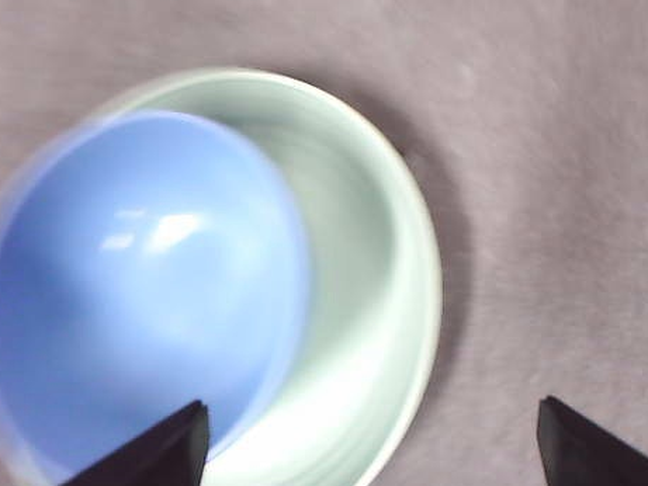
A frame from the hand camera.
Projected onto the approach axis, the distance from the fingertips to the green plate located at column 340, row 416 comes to 4.3 in.
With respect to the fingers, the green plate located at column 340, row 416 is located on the left.
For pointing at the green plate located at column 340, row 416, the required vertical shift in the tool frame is down.
